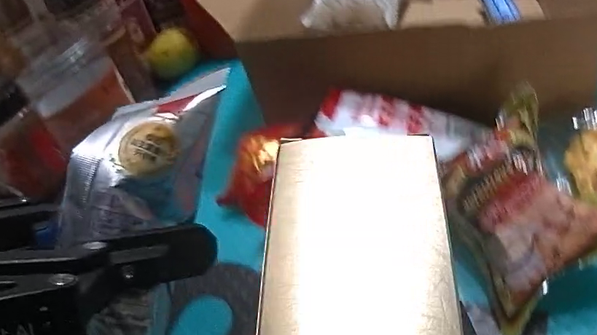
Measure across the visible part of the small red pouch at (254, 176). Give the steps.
Real span ≈ 5.8 cm
Endpoints: (242, 210), (273, 125)
Apparent span = √((273 − 242)² + (210 − 125)²) = 90 px
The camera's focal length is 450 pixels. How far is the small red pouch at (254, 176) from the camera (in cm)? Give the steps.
Distance = focal length × real span ÷ apparent span = 450 × 5.8 ÷ 90 = 29.0 cm
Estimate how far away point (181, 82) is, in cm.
43.5
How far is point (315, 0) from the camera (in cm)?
40.0
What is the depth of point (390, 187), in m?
0.112
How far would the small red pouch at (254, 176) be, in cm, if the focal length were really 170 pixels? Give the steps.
Distance = focal length × real span ÷ apparent span = 170 × 5.8 ÷ 90 = 11.0 cm
